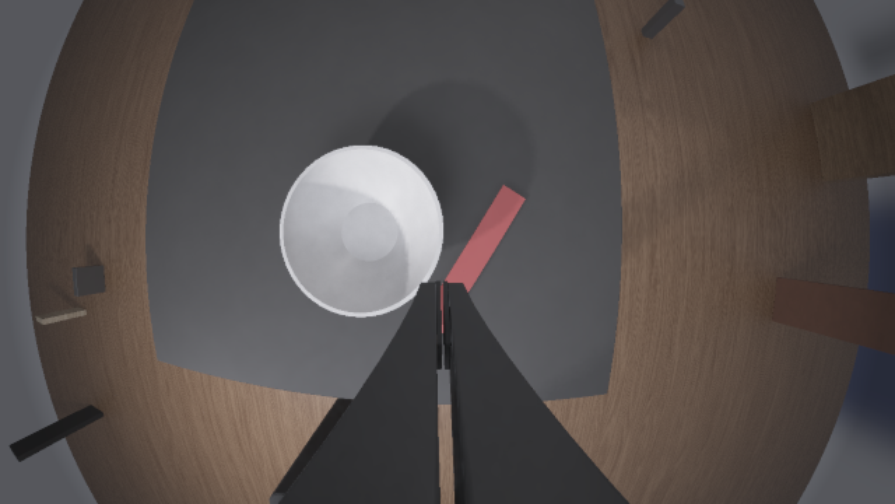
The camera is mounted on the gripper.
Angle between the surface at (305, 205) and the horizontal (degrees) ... 53
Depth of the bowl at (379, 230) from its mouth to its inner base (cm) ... 5.8
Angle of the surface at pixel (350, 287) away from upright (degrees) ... 44
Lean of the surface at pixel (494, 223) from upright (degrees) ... 90
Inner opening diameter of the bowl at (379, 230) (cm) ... 17.2
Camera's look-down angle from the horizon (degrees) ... 88
